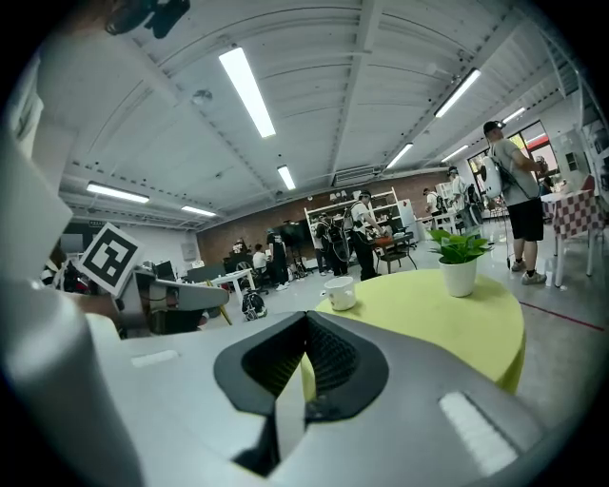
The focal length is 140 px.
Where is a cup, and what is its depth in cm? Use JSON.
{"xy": [340, 293], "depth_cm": 42.3}
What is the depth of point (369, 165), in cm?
393.4
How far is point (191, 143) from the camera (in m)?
1.61
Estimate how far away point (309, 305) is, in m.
2.06
